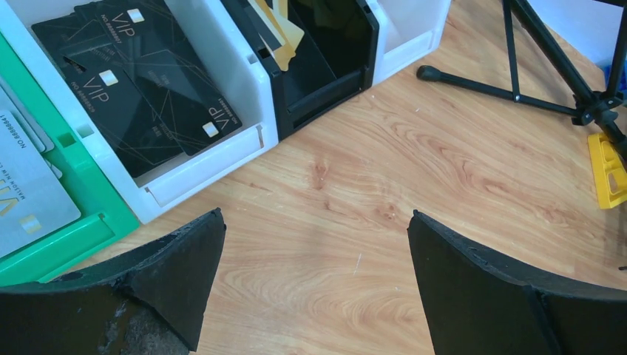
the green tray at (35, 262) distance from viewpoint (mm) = 184
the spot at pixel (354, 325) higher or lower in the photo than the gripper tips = lower
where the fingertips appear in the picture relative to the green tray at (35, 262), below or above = above
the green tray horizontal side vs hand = left
